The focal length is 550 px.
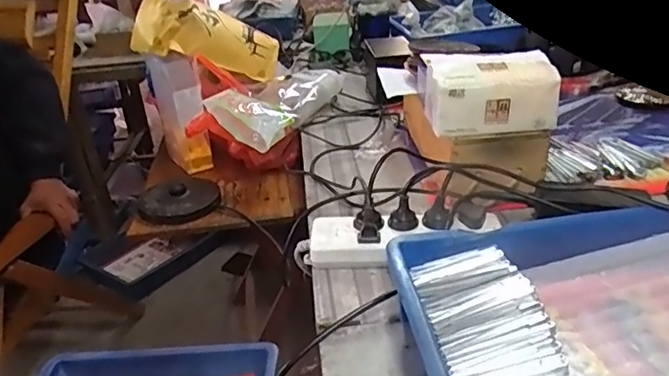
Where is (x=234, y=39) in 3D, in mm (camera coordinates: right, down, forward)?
(-195, -290, 1081)

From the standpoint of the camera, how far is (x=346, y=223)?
26.20 inches

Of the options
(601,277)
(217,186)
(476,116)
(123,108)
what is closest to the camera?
(601,277)

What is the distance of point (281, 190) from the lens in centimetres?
100.9

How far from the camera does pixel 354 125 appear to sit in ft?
3.306

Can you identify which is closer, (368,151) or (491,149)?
(491,149)

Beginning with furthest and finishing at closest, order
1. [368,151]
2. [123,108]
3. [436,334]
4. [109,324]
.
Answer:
1. [123,108]
2. [109,324]
3. [368,151]
4. [436,334]

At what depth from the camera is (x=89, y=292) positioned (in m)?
1.499

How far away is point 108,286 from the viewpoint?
1518 millimetres

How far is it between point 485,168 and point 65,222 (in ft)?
2.732

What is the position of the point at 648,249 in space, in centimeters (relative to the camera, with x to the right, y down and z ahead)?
(34.1, 6.7, 60.2)

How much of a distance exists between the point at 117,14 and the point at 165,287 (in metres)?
0.751

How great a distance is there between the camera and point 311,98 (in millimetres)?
1042

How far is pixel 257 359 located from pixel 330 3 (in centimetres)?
114.8

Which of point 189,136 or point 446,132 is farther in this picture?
point 189,136

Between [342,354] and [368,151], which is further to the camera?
[368,151]

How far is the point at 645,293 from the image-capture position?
21.93 inches

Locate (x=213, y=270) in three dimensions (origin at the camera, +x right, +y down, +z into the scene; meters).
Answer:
(-0.361, 0.247, 1.656)

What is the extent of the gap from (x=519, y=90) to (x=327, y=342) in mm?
374

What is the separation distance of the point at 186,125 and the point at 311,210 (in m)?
0.388

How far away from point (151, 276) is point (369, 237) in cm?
113.3

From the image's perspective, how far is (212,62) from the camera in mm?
1050

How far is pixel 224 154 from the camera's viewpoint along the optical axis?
3.550 feet
